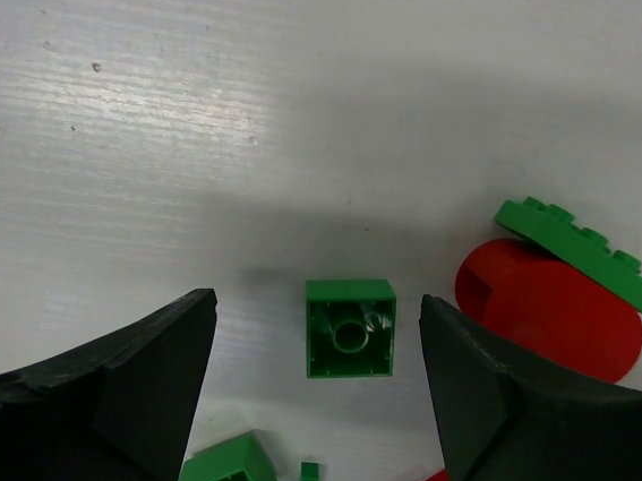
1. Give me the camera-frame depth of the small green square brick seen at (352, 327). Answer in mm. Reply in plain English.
It's 161mm away.
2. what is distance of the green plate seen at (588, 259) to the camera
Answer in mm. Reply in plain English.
Depth: 143mm.
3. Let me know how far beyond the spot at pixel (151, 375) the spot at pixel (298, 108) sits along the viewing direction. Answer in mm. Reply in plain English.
Around 59mm, I think.
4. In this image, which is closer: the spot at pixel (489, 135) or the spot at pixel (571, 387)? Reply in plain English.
The spot at pixel (571, 387) sits closer.
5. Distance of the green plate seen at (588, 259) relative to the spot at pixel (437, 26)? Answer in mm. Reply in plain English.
~94mm
